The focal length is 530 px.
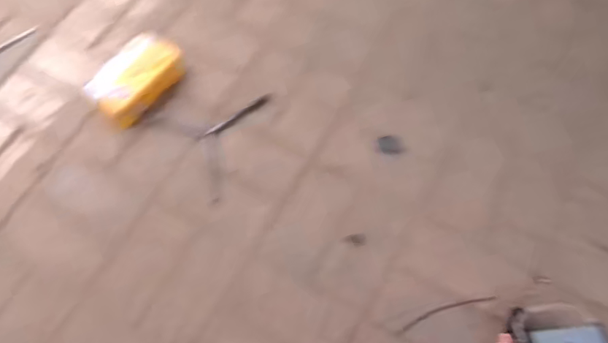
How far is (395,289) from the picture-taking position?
32.72 inches

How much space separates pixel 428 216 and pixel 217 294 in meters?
0.367

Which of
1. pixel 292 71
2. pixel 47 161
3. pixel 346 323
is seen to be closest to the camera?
pixel 346 323

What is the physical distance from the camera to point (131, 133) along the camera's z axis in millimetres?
921

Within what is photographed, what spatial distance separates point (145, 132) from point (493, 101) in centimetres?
61.0

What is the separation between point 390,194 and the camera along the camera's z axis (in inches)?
35.56

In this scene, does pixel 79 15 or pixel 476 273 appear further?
pixel 79 15

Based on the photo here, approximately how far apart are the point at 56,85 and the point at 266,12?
0.449m

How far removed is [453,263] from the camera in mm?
861

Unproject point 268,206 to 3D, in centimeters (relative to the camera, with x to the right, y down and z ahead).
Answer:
(-6.2, 5.9, 88.2)

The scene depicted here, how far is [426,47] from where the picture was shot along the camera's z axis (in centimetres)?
109.2

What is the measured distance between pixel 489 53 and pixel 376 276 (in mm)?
528

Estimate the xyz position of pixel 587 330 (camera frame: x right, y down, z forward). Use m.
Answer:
(0.388, 0.220, 0.763)

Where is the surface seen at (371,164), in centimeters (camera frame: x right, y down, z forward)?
(11.1, -1.1, 92.2)

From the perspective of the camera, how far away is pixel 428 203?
910mm

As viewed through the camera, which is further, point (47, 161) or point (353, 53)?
point (353, 53)

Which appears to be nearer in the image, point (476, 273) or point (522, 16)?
point (476, 273)

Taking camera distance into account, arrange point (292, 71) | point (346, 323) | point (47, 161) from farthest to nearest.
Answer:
point (292, 71) > point (47, 161) > point (346, 323)

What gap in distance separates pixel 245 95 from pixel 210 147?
12.9cm

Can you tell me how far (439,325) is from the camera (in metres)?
0.810

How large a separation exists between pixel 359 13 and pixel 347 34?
0.051 metres

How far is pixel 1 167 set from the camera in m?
0.922

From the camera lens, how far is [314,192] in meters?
0.895
